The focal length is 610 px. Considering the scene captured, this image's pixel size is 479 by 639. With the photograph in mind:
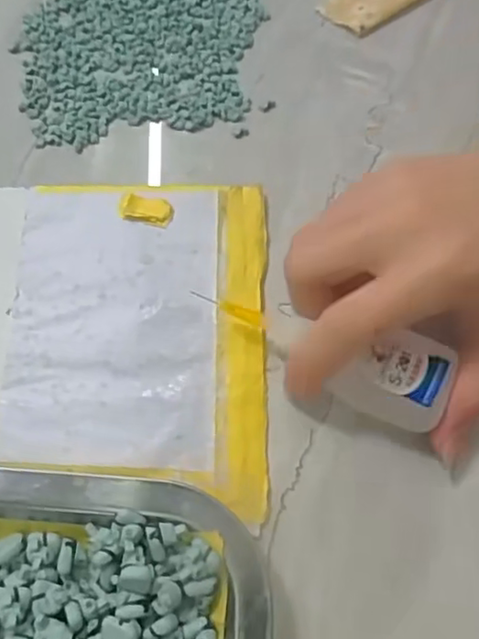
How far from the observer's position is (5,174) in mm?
286

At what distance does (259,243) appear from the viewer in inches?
10.98

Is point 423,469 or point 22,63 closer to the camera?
point 423,469

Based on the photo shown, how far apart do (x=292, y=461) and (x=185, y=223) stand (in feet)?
0.37

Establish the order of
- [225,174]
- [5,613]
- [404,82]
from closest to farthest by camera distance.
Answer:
[5,613], [225,174], [404,82]

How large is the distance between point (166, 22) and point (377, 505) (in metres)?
0.26

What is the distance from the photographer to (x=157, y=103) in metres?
0.31

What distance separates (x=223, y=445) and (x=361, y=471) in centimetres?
5.4

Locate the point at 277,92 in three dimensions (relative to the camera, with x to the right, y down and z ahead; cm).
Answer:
(1.8, -11.5, 31.7)

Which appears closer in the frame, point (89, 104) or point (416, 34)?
point (89, 104)

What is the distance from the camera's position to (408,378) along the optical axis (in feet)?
0.79

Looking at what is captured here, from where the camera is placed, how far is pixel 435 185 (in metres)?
0.24

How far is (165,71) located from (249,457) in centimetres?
20.2

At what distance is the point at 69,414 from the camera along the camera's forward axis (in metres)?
0.24

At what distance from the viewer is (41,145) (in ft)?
0.96

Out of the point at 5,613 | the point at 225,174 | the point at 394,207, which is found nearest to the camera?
the point at 5,613

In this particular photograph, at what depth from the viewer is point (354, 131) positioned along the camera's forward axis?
12.32 inches

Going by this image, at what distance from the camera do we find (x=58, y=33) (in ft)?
1.05

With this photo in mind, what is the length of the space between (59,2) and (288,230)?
188mm

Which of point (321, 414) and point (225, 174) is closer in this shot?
point (321, 414)

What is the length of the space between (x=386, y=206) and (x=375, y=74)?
12.8 centimetres

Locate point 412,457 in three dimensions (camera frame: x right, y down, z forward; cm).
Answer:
(6.6, 5.4, 25.1)

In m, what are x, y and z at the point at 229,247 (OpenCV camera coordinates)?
(-0.006, -0.032, 0.274)
